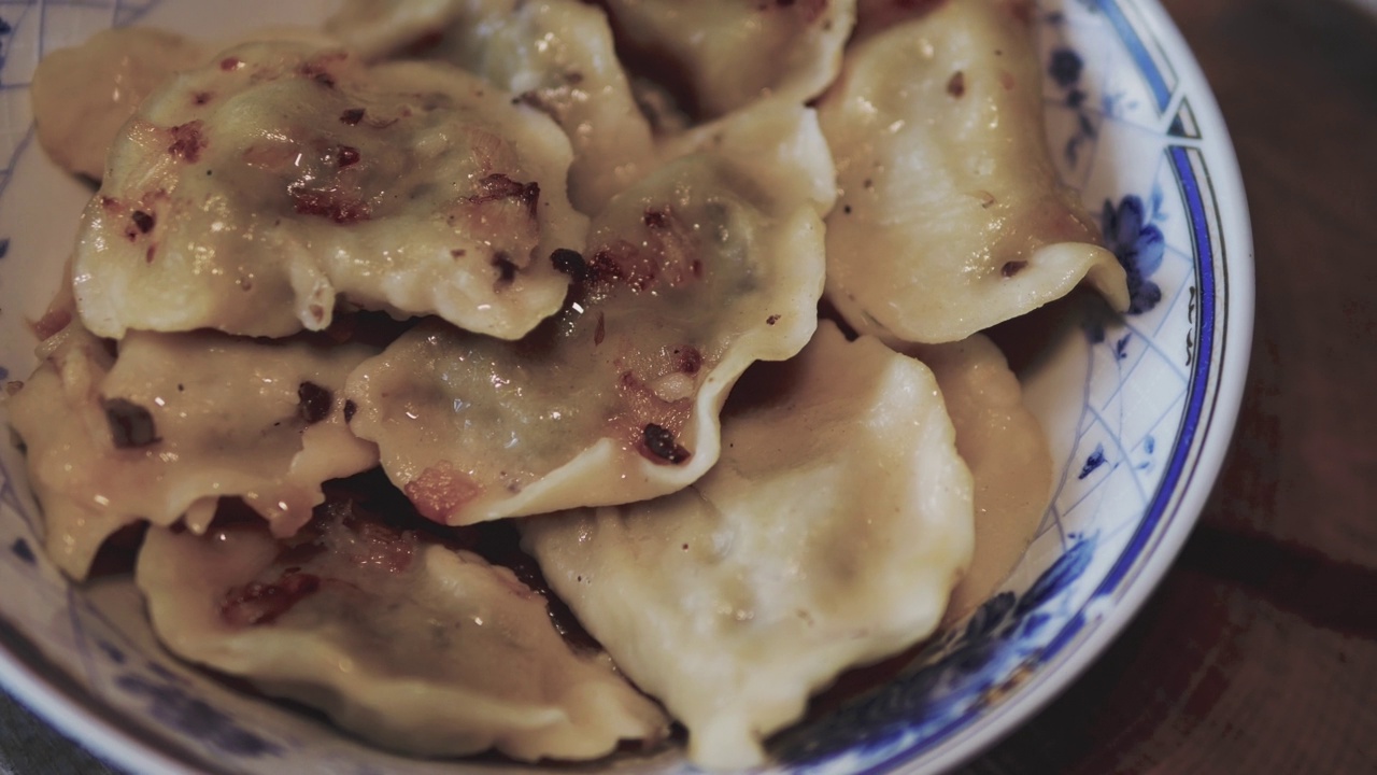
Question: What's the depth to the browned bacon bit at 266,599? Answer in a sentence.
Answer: The range from the camera to the browned bacon bit at 266,599 is 163 millimetres.

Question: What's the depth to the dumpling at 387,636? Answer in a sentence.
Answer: The range from the camera to the dumpling at 387,636 is 162 millimetres.

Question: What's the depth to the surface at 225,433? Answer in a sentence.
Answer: The range from the camera to the surface at 225,433 is 174 millimetres.

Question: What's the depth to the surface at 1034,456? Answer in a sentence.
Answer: The range from the camera to the surface at 1034,456 is 186 millimetres.

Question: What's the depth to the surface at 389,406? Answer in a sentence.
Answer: The range from the camera to the surface at 389,406 is 179 millimetres.

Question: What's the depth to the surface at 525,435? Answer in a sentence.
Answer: The range from the camera to the surface at 525,435 is 181 millimetres.

